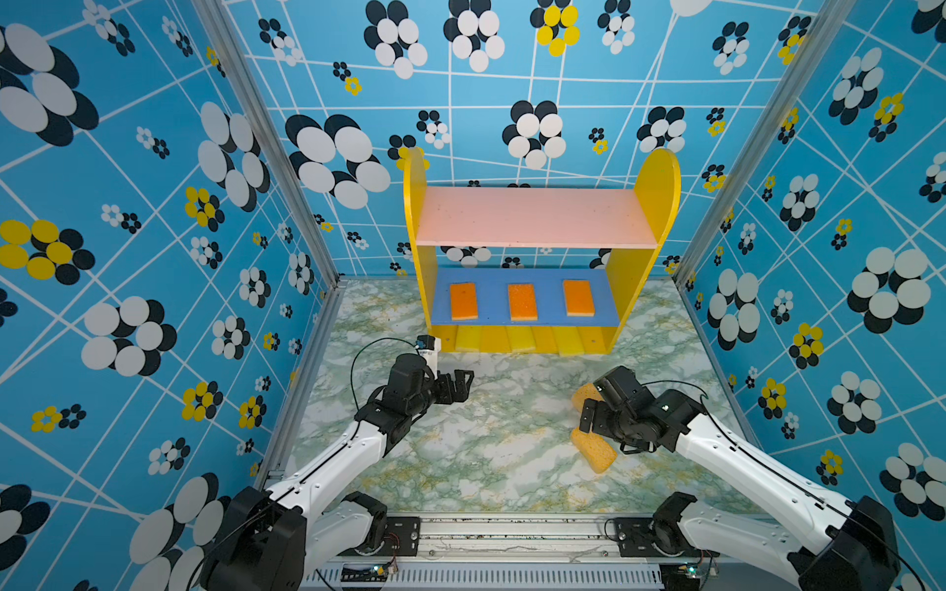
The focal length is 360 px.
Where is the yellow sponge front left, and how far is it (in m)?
(468, 338), 1.046 m
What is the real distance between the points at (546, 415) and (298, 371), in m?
0.729
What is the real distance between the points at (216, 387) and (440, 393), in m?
0.463
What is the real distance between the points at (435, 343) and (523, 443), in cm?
34.0
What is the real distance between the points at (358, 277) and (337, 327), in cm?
22.4
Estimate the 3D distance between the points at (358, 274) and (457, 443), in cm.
69.9
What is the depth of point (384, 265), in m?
1.241
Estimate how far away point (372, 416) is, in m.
0.613
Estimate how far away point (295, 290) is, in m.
1.060
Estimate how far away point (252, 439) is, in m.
0.860
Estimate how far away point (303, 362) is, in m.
1.087
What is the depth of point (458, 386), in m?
0.756
